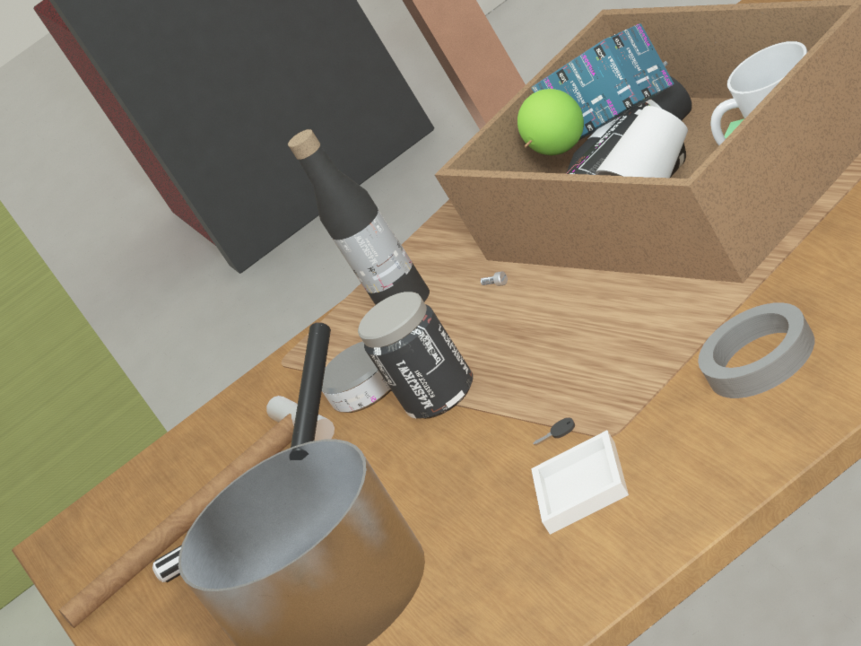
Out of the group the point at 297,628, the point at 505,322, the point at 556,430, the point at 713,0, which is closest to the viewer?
the point at 297,628

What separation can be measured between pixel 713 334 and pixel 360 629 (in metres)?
0.428

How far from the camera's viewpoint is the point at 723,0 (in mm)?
4679

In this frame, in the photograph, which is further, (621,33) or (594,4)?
(594,4)

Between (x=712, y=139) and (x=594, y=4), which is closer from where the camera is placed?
(x=712, y=139)

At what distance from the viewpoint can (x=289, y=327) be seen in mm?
4505

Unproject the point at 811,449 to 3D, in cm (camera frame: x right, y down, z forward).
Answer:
(32.5, 10.8, 205.5)

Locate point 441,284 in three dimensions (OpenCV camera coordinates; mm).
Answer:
(12, -42, 2656)

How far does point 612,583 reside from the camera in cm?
204.8

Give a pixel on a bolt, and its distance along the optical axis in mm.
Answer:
[495,279], 2573 mm

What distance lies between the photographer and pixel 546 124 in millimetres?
2537

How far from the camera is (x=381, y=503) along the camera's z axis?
217.9 centimetres

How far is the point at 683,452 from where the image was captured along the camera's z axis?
7.057 ft

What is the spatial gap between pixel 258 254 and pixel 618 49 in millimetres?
2349

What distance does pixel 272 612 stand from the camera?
213.5 centimetres

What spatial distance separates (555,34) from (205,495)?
2.634m

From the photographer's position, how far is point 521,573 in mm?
2129

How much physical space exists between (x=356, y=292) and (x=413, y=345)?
0.379 metres

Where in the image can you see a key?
(558, 430)
